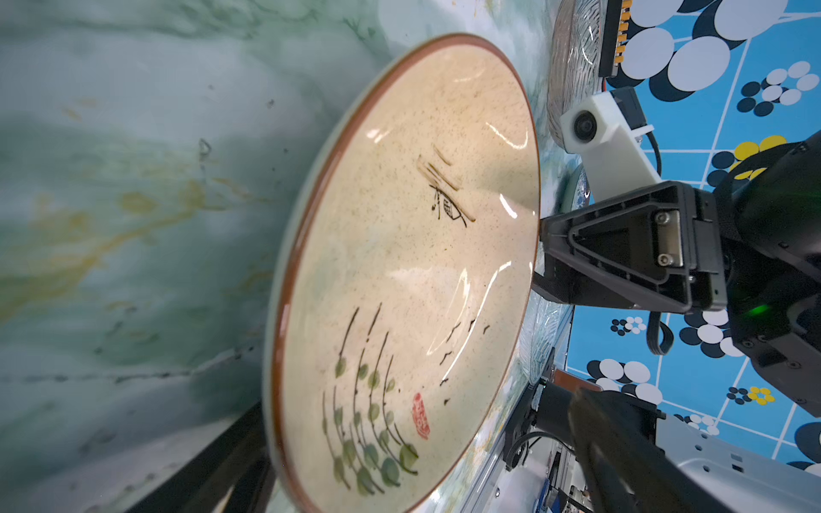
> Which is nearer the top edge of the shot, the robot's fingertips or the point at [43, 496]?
the robot's fingertips
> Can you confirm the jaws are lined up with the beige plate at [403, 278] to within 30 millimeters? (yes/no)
yes
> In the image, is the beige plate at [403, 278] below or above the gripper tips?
above
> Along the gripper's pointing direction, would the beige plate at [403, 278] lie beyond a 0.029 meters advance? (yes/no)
yes
